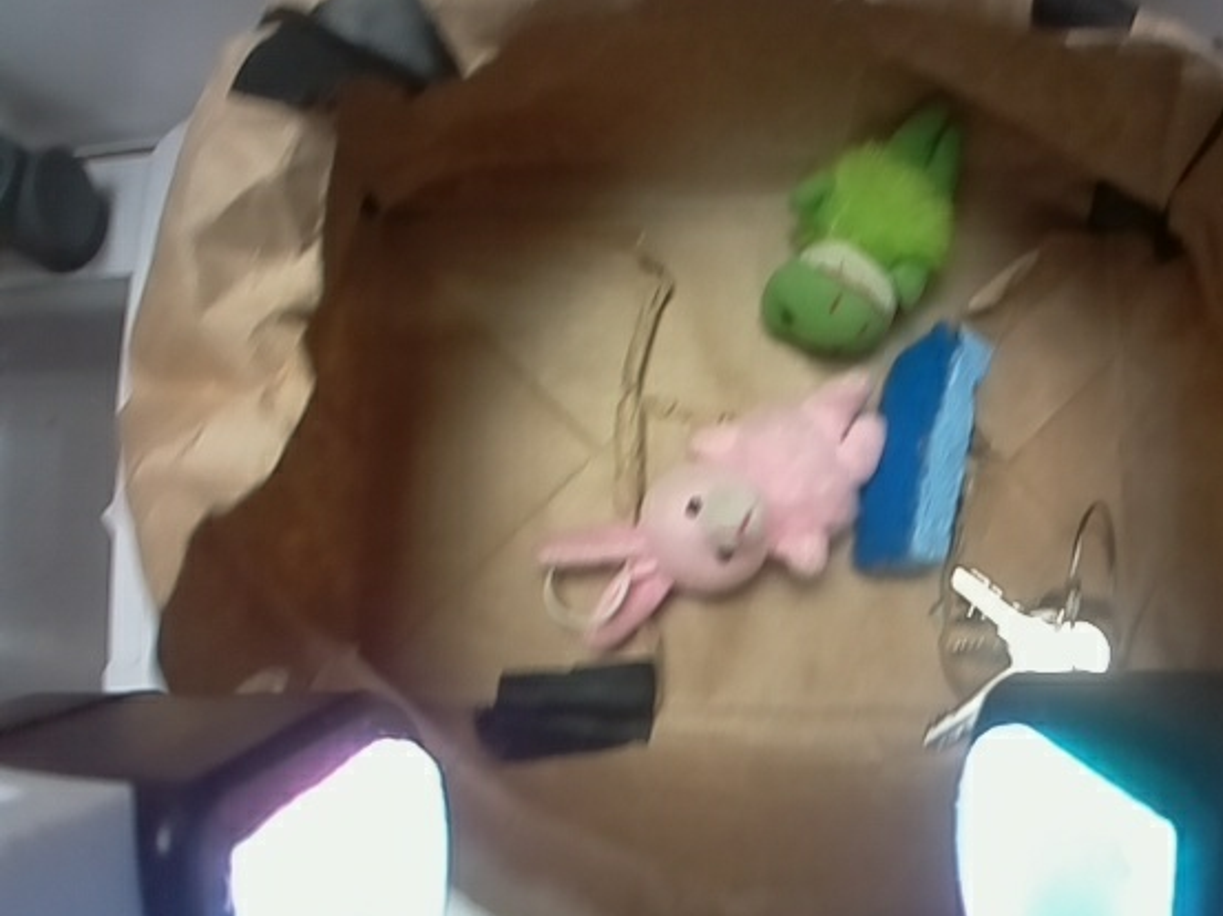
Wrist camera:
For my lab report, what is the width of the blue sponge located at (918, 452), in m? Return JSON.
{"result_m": 0.024}
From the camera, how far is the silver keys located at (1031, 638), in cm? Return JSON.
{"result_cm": 22.8}
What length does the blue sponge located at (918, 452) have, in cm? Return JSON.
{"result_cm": 7.7}
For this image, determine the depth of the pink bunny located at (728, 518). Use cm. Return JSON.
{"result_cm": 19.5}
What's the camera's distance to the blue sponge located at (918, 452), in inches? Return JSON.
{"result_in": 8.3}
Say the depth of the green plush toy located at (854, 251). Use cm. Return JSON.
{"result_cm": 21.7}
